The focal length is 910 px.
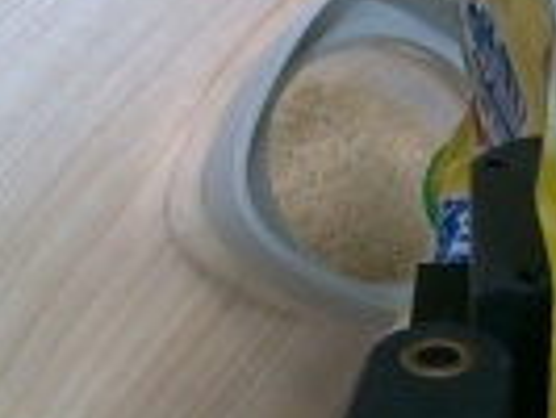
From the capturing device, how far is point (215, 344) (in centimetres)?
29.2

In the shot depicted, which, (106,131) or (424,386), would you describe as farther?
(106,131)

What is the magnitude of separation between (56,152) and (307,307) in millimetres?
89

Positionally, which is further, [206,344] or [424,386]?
[206,344]

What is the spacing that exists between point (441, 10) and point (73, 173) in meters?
0.128

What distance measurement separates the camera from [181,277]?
29.2cm

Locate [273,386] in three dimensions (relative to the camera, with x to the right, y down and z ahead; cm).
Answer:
(0.0, 5.6, 29.5)

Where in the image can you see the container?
(265, 148)

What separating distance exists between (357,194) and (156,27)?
0.082m

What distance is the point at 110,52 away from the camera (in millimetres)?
293

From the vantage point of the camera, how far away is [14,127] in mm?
285

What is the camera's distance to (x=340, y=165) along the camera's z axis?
1.000 feet

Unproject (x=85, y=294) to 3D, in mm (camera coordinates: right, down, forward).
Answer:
(-54, 25, 285)

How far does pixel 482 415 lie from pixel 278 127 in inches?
9.44

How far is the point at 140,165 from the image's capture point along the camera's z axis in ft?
0.959

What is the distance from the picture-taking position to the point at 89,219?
288 mm

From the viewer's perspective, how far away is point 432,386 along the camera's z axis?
2.74 inches

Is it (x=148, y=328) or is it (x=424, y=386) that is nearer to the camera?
(x=424, y=386)
